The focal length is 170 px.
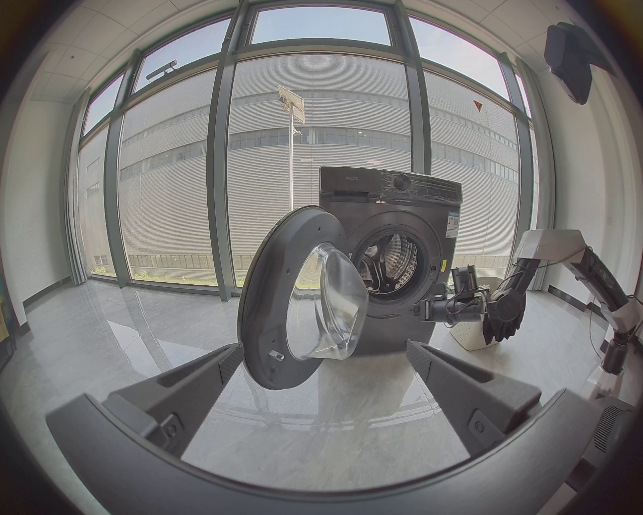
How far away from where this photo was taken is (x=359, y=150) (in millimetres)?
1113

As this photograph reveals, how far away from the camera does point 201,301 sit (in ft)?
4.027

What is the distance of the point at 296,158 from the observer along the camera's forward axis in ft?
3.713

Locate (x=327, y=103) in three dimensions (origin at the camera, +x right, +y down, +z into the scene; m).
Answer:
(0.046, -1.126, 1.011)

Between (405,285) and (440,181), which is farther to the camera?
(405,285)

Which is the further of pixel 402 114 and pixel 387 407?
pixel 402 114

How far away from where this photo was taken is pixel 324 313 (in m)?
0.331

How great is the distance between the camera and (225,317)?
1.066 metres

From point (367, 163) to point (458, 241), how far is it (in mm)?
1019

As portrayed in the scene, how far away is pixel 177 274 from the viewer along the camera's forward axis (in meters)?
1.372

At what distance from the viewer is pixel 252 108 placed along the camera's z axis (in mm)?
1015

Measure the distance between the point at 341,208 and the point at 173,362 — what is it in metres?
1.089

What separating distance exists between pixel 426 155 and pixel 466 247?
89.8 cm

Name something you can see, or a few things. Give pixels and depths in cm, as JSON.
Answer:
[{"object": "door", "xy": [282, 302], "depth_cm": 28.1}]

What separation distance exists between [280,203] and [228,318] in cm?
88.6

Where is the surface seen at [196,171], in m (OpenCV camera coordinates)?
(-0.993, -0.687, 1.120)

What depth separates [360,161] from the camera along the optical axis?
3.730ft

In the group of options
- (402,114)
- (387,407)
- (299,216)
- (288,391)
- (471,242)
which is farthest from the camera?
(471,242)
